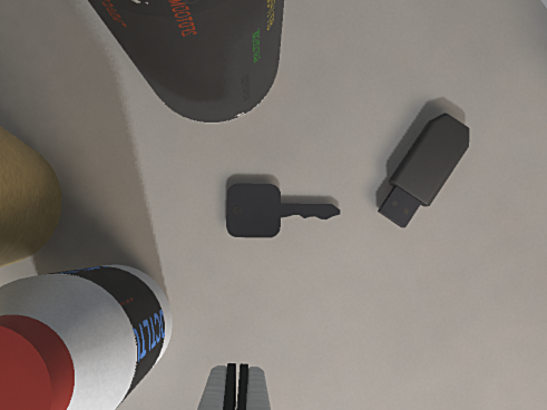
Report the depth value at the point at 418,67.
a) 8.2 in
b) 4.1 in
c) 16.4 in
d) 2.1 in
a)
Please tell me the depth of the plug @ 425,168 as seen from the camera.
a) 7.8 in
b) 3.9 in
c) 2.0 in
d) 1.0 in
a)
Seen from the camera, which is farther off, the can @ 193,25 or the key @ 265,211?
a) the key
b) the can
a)
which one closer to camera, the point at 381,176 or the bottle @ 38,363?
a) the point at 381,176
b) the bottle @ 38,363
b)
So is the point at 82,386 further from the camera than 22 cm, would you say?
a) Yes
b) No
b)
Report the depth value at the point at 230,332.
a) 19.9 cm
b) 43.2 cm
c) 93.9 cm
a)
